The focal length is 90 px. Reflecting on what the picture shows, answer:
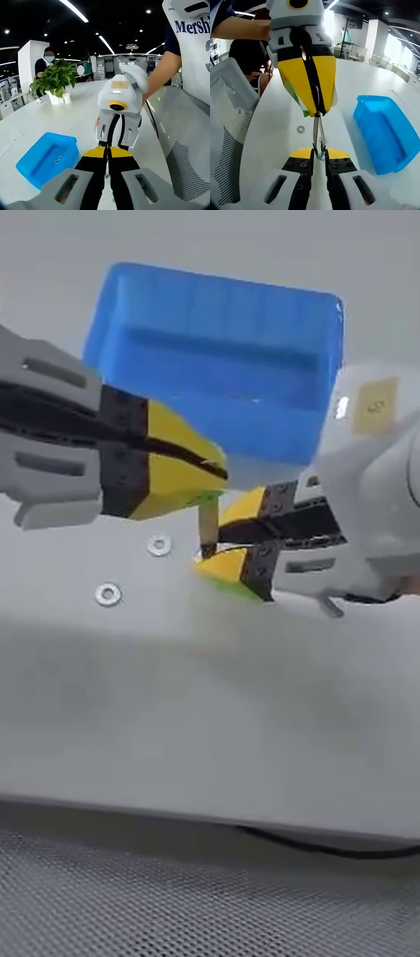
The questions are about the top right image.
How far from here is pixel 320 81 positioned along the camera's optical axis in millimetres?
71

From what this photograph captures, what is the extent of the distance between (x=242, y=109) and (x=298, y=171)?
0.218 meters

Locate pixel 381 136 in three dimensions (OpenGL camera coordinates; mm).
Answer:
(104, -50, -114)

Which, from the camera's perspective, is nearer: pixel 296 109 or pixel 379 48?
pixel 296 109

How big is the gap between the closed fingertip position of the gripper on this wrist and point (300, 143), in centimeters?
4.7

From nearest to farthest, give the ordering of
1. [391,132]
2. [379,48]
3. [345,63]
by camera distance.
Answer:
[391,132]
[345,63]
[379,48]

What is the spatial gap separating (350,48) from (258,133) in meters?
2.244

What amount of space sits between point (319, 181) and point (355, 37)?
4236 millimetres

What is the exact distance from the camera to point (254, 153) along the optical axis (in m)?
0.123

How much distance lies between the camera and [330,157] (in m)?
0.083

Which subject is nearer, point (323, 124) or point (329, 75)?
point (329, 75)

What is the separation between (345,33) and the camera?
1342 mm

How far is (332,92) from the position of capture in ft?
0.240

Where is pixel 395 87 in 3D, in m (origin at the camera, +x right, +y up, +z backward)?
(0.488, 0.113, -0.400)

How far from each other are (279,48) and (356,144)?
191 millimetres

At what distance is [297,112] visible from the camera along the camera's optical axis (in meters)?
0.207

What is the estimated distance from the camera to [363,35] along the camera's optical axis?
2.665m

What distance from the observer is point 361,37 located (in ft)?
8.938

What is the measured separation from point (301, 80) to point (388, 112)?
0.819 ft

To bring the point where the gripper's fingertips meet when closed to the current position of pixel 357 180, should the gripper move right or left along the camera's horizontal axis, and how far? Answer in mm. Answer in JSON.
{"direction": "right", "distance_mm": 20}

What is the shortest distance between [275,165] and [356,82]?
389 millimetres

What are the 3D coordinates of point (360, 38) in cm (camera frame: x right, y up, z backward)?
(185.3, 280.1, -277.7)

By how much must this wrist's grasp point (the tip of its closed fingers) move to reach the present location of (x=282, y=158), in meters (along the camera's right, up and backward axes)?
(-0.065, -0.023, -0.003)

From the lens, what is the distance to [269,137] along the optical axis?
0.154 metres

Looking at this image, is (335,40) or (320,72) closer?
(320,72)

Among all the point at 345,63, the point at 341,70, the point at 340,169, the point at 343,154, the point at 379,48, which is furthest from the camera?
the point at 379,48

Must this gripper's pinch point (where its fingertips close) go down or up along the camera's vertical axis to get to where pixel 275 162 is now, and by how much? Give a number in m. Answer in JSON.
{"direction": "down", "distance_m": 0.029}
